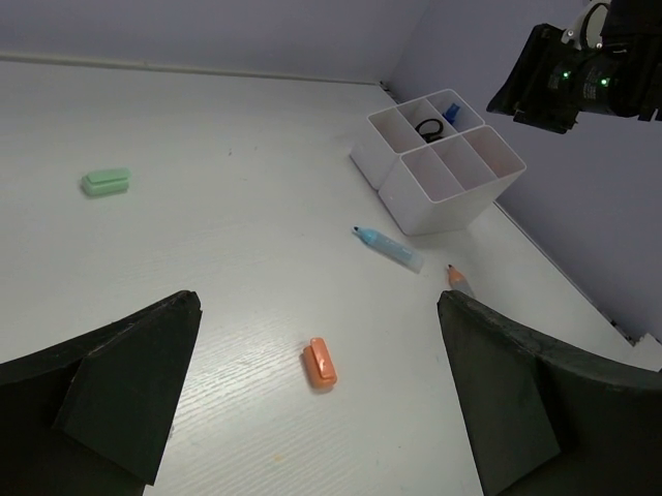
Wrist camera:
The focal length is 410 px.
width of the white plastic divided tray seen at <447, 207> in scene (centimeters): 20
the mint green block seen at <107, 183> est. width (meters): 0.03
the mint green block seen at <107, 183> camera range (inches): 16
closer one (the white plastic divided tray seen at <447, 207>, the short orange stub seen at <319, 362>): short orange stub
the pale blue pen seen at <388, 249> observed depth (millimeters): 528
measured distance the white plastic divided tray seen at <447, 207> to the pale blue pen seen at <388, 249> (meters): 0.10
